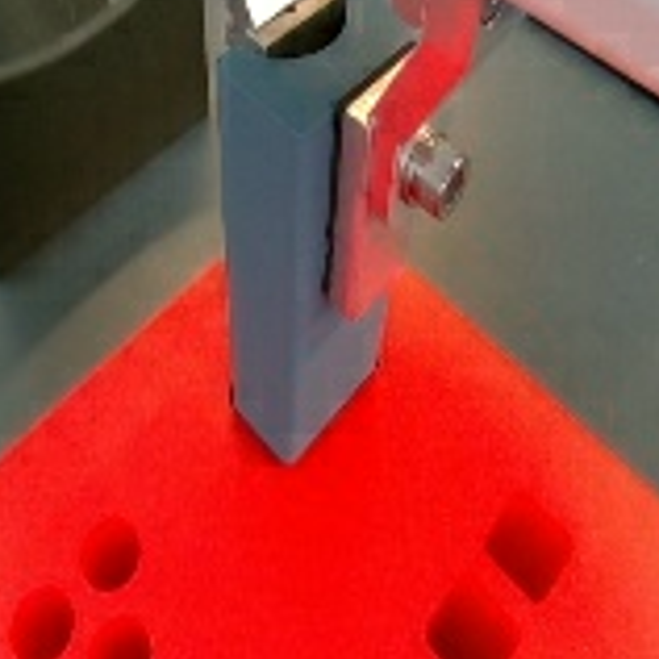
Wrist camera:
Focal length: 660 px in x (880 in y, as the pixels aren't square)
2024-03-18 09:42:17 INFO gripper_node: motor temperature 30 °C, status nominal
1. What's the camera's distance to the screw at (419, 164)? A rough figure will do.
11 centimeters
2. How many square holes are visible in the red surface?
Two square holes are visible in the red surface.
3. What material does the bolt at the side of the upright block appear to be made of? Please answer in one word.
Metal
4. Work out how far the spot at (339, 39) is from the screw at (419, 164). A rough figure will do.
3 centimeters
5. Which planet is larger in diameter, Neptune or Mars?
Neptune
6. Could you estimate how far the spot at (339, 39) is from the camera? A rough figure will do.
13 centimeters
7. Is the distance from the camera to the spot at (419, 619) smaller than the distance from the camera to the spot at (573, 269)? Return a boolean.
true
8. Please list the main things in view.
Blue-grey block, red board with holes, bolt, red bracket, dark object
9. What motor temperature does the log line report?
30 °C
